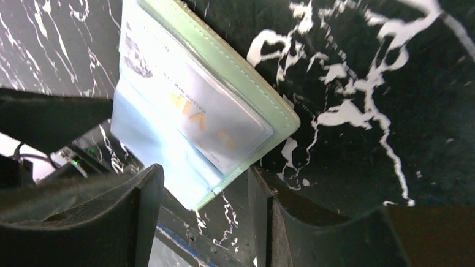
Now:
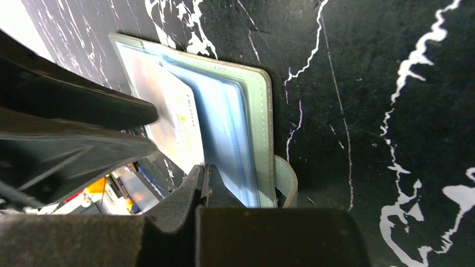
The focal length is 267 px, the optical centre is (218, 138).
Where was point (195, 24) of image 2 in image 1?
[358, 92]
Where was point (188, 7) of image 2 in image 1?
[355, 70]
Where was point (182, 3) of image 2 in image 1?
[341, 65]
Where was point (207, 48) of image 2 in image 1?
[371, 120]
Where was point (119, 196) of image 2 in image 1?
hidden
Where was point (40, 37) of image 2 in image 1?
out of view
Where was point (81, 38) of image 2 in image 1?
[73, 72]
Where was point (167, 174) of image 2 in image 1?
[191, 223]
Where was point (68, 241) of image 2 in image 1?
on the gripper
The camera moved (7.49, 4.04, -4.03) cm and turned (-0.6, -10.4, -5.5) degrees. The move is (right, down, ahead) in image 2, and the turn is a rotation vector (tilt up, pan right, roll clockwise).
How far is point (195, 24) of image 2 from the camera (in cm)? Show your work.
In image 1: (358, 92)
Lens distortion: small
Corrected for the turn = (358, 92) rotated by (0.6, 10.4, 5.5) degrees = (432, 101)
Disparity in x = 432 − 195 = 237 px
Pixels from centre = 432 − 218 = 214 px
Depth = (focal length × move right − pixels from centre × move ahead) ÷ disparity = (267 × 7.49 − 214 × (-4.03)) ÷ 237 = (1999.83 − (-862.42)) ÷ 237 = 2862.25 ÷ 237 = 12.1 cm
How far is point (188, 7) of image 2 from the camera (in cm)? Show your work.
In image 1: (355, 70)
Lens distortion: small
Corrected for the turn = (355, 70) rotated by (0.6, 10.4, 5.5) degrees = (431, 76)
Disparity in x = 431 − 188 = 243 px
Pixels from centre = 431 − 218 = 213 px
Depth = (focal length × move right − pixels from centre × move ahead) ÷ disparity = (267 × 7.49 − 213 × (-4.03)) ÷ 243 = (1999.83 − (-858.39)) ÷ 243 = 2858.22 ÷ 243 = 11.8 cm
